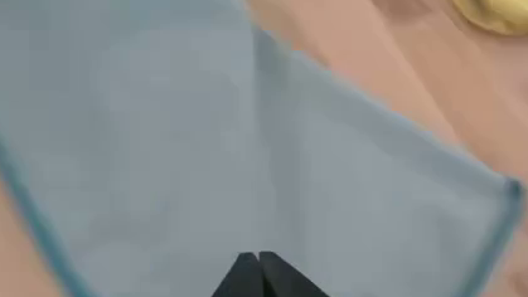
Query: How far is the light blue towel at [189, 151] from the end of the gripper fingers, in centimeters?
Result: Approximately 12.1 centimeters
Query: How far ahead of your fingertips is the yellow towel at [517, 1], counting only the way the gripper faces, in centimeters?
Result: Approximately 16.8 centimeters
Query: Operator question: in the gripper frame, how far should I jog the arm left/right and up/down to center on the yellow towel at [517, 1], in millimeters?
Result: Right by 169 millimeters / up by 81 millimeters
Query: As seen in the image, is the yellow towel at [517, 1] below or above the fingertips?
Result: Above
